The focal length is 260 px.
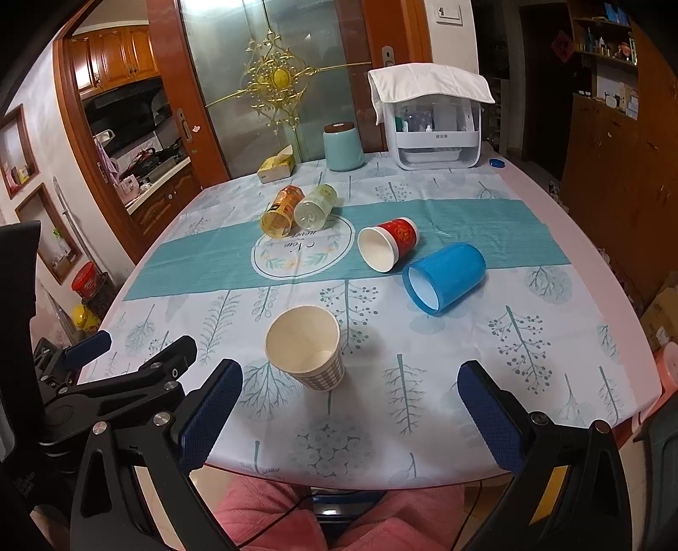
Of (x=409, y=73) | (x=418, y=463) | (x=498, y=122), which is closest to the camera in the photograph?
(x=418, y=463)

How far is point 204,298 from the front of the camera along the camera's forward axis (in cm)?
44.6

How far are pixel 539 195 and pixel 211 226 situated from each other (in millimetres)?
936

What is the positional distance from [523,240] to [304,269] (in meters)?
0.44

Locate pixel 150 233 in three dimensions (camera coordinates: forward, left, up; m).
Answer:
(1.312, 1.310, 0.374)

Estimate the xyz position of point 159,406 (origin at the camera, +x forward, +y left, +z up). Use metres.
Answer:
(0.088, 0.088, -0.054)

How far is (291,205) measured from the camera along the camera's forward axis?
1.744 ft

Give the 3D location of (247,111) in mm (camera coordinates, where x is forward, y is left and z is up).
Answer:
(752, 382, 672)

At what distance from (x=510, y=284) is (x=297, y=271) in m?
0.37

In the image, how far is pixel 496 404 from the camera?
7.6cm

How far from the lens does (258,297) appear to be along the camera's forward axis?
0.42 m

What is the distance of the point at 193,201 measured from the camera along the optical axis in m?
0.85

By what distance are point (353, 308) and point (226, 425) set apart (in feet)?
0.81

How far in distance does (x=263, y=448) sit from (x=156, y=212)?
179.9cm

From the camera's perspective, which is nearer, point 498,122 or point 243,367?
point 243,367

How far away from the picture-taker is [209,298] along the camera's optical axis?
1.456ft

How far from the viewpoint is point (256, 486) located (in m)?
0.33

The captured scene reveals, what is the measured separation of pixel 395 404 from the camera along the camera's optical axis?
0.28 meters

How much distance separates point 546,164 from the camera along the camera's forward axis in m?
2.45

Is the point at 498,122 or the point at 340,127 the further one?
the point at 498,122

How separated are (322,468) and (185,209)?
0.97m

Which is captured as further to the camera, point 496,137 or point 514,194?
point 496,137

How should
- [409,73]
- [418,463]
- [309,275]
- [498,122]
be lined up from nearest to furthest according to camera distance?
[418,463] < [309,275] < [409,73] < [498,122]
